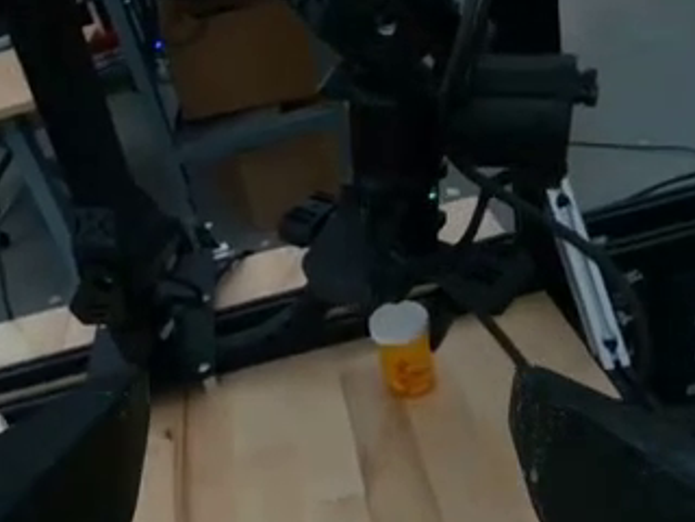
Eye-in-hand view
i need the depth for the point at (563, 468)
a) 0.09 meters
b) 0.06 meters
a
Taking the point at (261, 288) as the reference, how far behind it is the point at (16, 218) in depth?
a) 4.39 meters
b) 2.20 meters
b
The point at (368, 235) — depth?
a) 0.25 meters
b) 0.46 meters
b
Depth comparison between the point at (177, 294) and the point at (279, 131): which is farther?
a) the point at (177, 294)
b) the point at (279, 131)
b
Where along the depth axis is the point at (289, 516), counting from the camera?
a) 0.50 meters
b) 0.74 meters
a
Between the point at (289, 516) and the point at (261, 288), how far is it?
a) 0.78 meters
b) 0.48 meters
c) 1.28 meters
d) 0.29 meters
d
